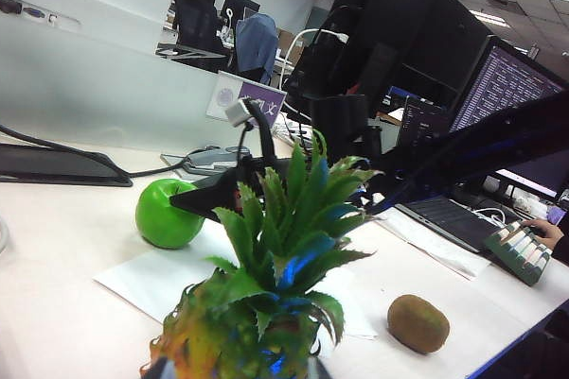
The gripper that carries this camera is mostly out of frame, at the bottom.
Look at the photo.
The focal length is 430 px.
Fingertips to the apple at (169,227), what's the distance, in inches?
15.7 in
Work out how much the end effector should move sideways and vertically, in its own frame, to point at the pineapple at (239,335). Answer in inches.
left: 0.6 in, down: 4.0 in
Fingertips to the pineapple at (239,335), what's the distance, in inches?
5.7 in
